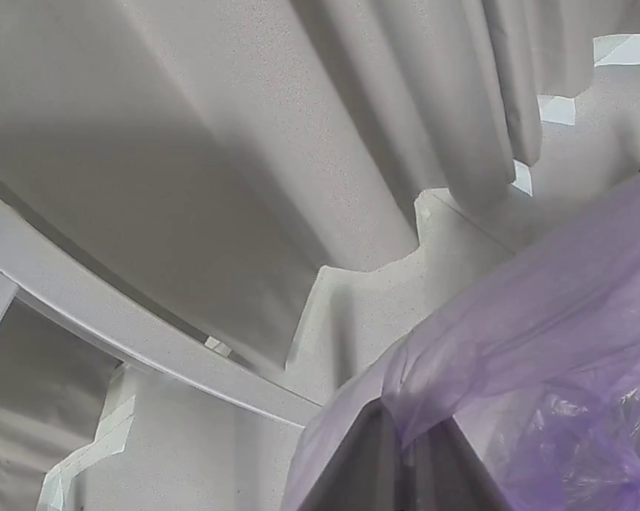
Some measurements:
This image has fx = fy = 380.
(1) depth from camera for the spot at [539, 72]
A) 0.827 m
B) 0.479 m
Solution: B)
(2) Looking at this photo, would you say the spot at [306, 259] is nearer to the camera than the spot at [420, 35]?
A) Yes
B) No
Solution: B)
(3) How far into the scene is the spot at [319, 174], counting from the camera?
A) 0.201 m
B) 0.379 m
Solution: B)
